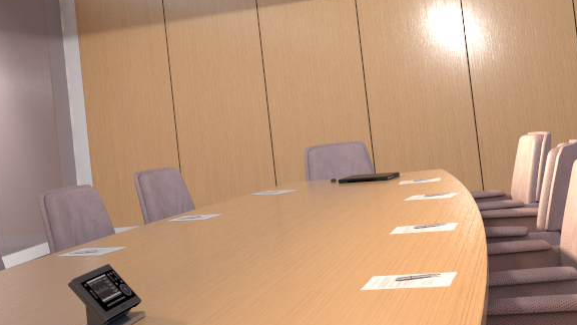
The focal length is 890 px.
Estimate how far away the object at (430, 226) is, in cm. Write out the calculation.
Opposite edges: (413, 227), (448, 226)
Real span: about 12.9 cm
Span in the image = sqrt((448 - 413)^2 + (227 - 226)^2) = 35 px
Depth = focal length * real span / span in the image = 890 * 12.9 / 35 = 328.0 cm
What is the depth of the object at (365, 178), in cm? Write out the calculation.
Opposite edges: (338, 179), (399, 175)
Real span: about 37.9 cm
Span in the image = sqrt((399 - 338)^2 + (179 - 175)^2) = 61 px
Depth = focal length * real span / span in the image = 890 * 37.9 / 61 = 553.0 cm
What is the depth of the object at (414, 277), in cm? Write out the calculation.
Opposite edges: (394, 279), (440, 274)
Real span: about 12.2 cm
Span in the image = sqrt((440 - 394)^2 + (279 - 274)^2) = 46 px
Depth = focal length * real span / span in the image = 890 * 12.2 / 46 = 236.0 cm
